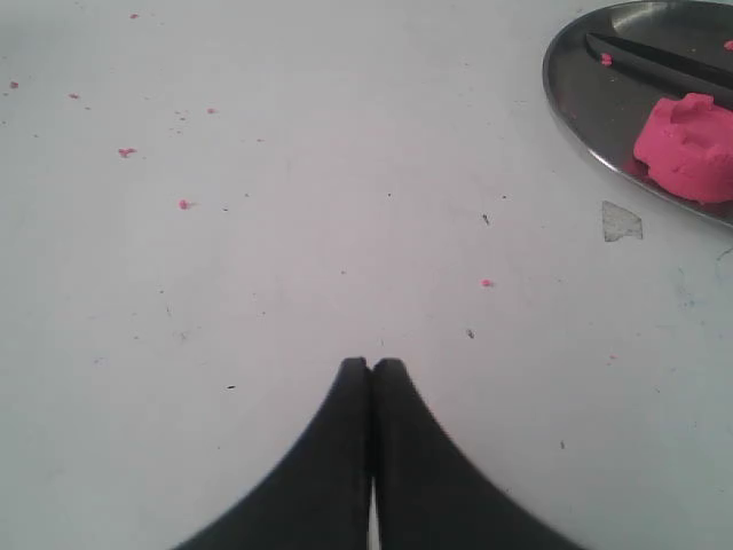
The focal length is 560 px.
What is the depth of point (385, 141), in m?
0.35
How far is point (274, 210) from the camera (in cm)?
30.5
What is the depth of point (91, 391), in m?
0.23
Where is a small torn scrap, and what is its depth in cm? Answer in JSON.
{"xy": [622, 222], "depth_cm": 30.7}
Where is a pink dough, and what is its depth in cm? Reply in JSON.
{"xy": [688, 148], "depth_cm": 30.3}
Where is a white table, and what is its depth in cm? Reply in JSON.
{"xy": [184, 203], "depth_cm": 30.7}
